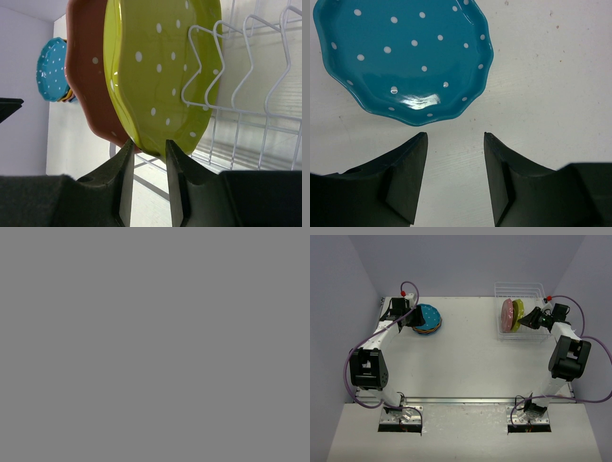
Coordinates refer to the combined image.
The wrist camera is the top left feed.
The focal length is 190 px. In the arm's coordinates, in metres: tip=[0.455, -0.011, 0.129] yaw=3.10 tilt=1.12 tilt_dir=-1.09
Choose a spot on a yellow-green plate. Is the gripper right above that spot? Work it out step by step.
Yellow-green plate: at (156, 71)
Where the gripper would land: (150, 144)
Offset right in the picture ≈ -0.003 m
Offset up in the picture ≈ 0.061 m
Picture right, in the arm's axes = (cos(yaw), sin(yaw)) = (cos(3.10), sin(3.10)) = (-0.999, 0.042)
Picture up, in the arm's axes = (-sin(yaw), cos(yaw)) = (-0.042, -0.999)
Move = offset right × picture right + offset up × picture up = -0.003 × (-0.999, 0.042) + 0.061 × (-0.042, -0.999) = (0.000, -0.061) m
Target = tip + move = (0.455, -0.011) + (0.000, -0.061) = (0.455, -0.072) m
Length of the move = √(0.000² + (-0.061)²) = 0.061 m
Lined up (within 0.02 m)? 0.061 ≥ 0.02, so no
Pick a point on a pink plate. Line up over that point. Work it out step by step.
Pink plate: at (85, 85)
Where the gripper would land: (150, 144)
Offset right in the picture ≈ -0.040 m
Offset up in the picture ≈ 0.048 m
Picture right, in the arm's axes = (cos(yaw), sin(yaw)) = (cos(3.10), sin(3.10)) = (-0.999, 0.042)
Picture up, in the arm's axes = (-sin(yaw), cos(yaw)) = (-0.042, -0.999)
Move = offset right × picture right + offset up × picture up = -0.040 × (-0.999, 0.042) + 0.048 × (-0.042, -0.999) = (0.038, -0.050) m
Target = tip + move = (0.455, -0.011) + (0.038, -0.050) = (0.493, -0.061) m
Length of the move = √(0.038² + (-0.050)²) = 0.063 m
Lined up to begin with (within 0.02 m)? 0.063 ≥ 0.02, so no
